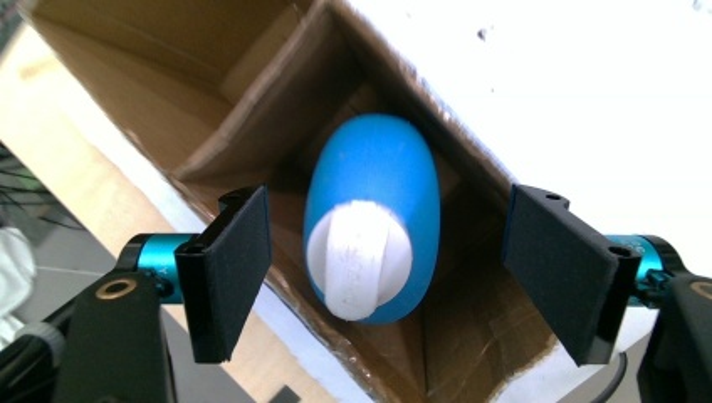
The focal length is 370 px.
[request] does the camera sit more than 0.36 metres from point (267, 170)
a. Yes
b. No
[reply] b. No
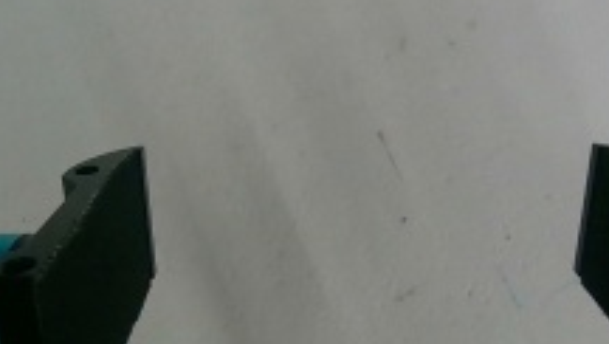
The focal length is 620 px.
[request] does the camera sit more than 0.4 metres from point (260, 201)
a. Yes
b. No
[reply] b. No
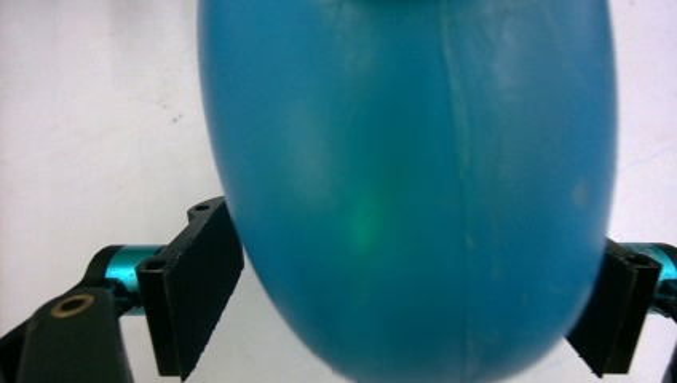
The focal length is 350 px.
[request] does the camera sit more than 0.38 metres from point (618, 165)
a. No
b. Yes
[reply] a. No
